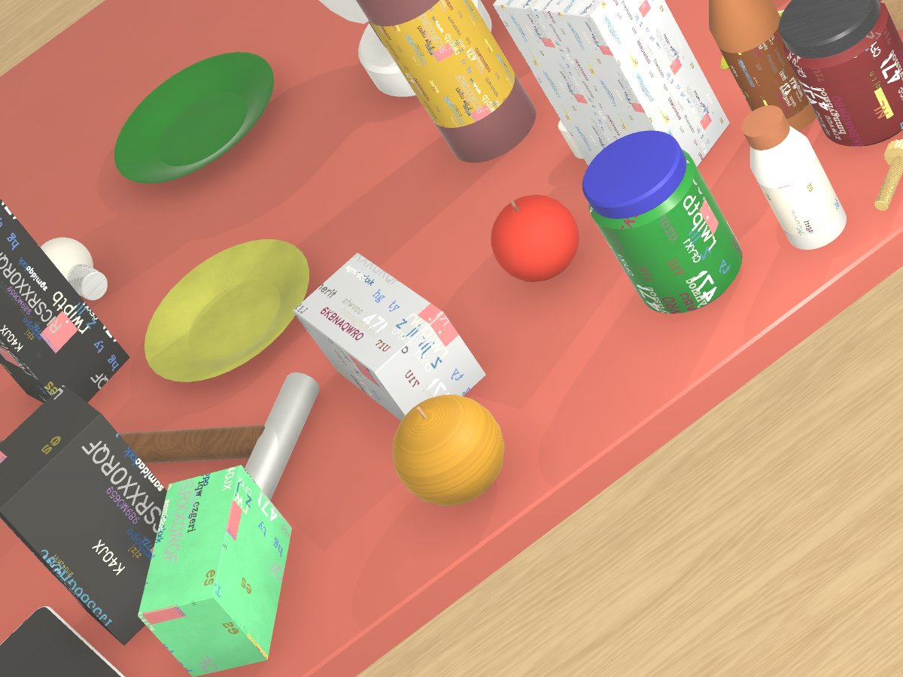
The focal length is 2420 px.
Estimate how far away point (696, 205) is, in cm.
164.8
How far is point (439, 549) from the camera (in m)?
1.66
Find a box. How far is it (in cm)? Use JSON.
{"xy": [387, 338], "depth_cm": 172.0}
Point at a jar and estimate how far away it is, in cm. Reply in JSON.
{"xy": [661, 222], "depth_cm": 163.7}
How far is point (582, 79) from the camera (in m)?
1.77
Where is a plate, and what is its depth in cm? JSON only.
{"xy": [226, 310], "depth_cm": 195.1}
